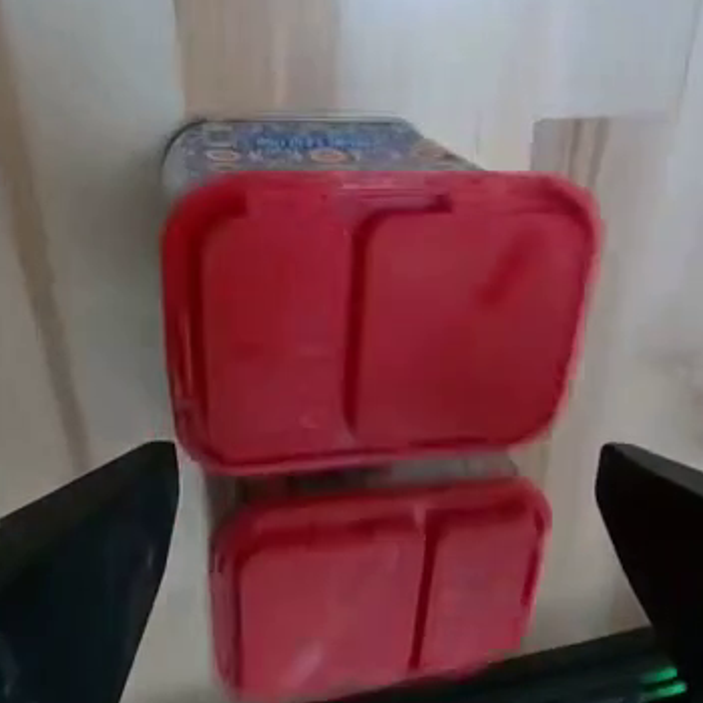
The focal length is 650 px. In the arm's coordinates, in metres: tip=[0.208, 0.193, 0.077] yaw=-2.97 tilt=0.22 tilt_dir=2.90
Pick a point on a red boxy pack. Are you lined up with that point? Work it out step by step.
Red boxy pack: at (376, 324)
Going straight down, the gripper lands at: (389, 456)
Gap right in the image ~ -0.004 m
Gap up in the image ~ 0.025 m
Image right, in the arm's axes = (cos(yaw), sin(yaw)) = (cos(-2.97), sin(-2.97)) = (-0.985, -0.171)
Image up, in the arm's axes = (-sin(yaw), cos(yaw)) = (0.171, -0.985)
Move = gap right * image right + gap up * image up = -0.004 * (-0.985, -0.171) + 0.025 * (0.171, -0.985) = (0.008, -0.024) m
Goal = tip + move = (0.208, 0.193) + (0.008, -0.024) = (0.216, 0.169) m
Length of the move = sqrt(0.008**2 + (-0.024)**2) = 0.025 m
Lined up (within 0.02 m)? 0.025 >= 0.02, so no
